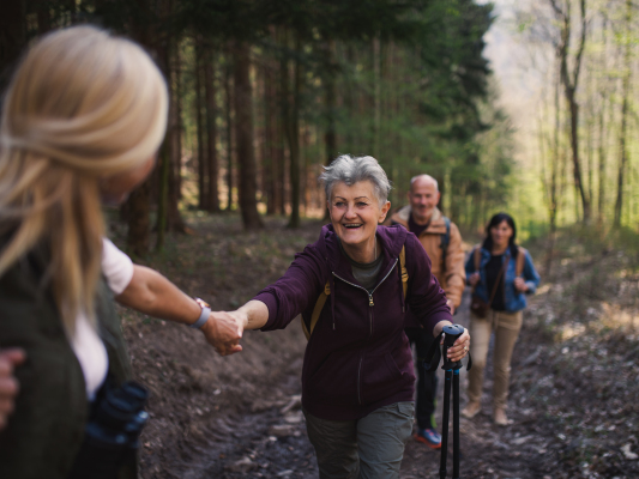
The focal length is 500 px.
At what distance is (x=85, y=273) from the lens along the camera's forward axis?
1.40 m

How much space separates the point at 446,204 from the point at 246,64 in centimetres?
2689

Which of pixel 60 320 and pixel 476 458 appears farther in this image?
pixel 476 458

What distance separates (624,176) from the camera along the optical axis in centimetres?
2101

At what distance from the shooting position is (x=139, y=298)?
6.06ft

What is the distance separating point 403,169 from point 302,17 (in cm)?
1539

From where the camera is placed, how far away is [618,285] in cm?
1062

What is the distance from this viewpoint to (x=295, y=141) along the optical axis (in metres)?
16.5

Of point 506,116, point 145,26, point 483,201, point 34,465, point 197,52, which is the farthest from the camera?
point 483,201

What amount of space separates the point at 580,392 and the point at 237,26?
695 centimetres

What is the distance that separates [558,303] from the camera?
437 inches

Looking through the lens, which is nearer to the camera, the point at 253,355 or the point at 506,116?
the point at 253,355

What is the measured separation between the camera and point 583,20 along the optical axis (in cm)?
1513

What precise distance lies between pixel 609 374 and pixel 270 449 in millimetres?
4590

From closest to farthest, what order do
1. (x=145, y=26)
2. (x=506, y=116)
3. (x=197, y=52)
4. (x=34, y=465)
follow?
(x=34, y=465) → (x=145, y=26) → (x=197, y=52) → (x=506, y=116)

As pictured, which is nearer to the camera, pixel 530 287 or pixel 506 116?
pixel 530 287

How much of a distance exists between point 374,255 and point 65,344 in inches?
77.2

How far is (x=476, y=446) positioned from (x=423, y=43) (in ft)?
25.2

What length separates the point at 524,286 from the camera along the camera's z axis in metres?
5.94

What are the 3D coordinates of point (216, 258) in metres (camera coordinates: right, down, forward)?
(-2.25, 0.41, 10.88)

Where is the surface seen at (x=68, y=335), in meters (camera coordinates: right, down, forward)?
(-0.69, 0.27, 1.38)

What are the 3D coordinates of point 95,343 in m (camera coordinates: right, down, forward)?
(-0.69, 0.32, 1.55)

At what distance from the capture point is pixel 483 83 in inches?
1118
